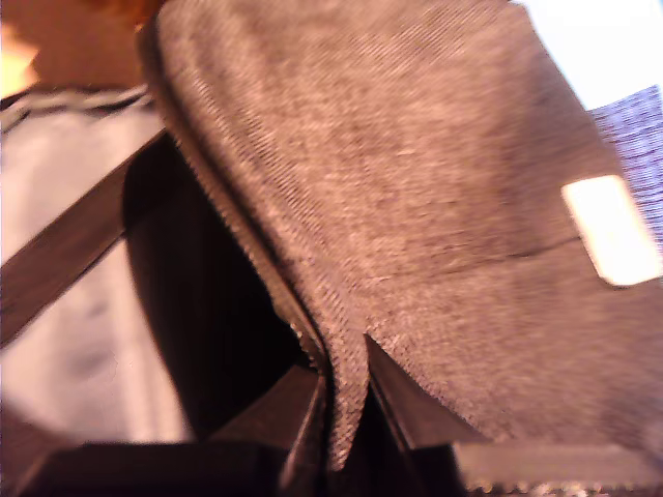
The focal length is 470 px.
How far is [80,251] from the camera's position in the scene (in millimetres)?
220

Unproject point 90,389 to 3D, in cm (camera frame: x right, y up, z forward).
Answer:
(-11.2, -6.3, 21.4)

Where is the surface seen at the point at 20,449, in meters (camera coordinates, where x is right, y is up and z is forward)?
(-0.139, -0.087, 0.204)

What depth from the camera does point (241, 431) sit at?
0.081 m

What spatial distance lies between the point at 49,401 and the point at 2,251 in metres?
0.071

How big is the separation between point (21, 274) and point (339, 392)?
0.184 m

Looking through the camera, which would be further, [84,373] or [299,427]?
[84,373]

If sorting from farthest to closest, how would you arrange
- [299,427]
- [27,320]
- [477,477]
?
1. [27,320]
2. [299,427]
3. [477,477]

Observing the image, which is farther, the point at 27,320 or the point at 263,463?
the point at 27,320

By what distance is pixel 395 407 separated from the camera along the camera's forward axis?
3.52 inches

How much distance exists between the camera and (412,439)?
78 mm

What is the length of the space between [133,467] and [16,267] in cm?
20.0

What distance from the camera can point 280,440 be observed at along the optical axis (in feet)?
0.256

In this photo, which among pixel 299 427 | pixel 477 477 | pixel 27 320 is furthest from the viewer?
pixel 27 320

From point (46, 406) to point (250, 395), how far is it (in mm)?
96

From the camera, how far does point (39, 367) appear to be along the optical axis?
212mm

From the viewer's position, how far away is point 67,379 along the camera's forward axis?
0.700 ft

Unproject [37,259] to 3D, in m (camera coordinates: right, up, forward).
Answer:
(-0.137, -0.004, 0.215)

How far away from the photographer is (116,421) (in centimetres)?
21.2

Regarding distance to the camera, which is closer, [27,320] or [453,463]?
[453,463]

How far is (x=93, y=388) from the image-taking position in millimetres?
214
